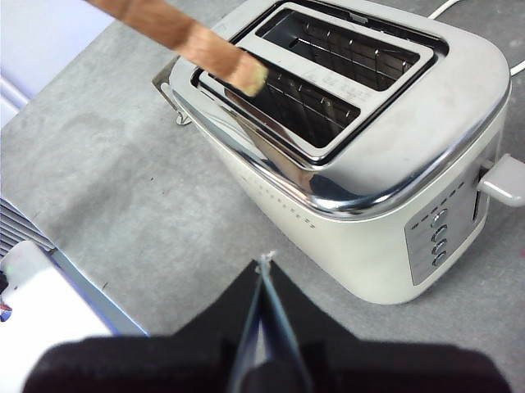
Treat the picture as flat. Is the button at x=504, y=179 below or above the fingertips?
above
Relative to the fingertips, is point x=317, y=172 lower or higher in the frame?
higher
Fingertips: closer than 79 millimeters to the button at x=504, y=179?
no
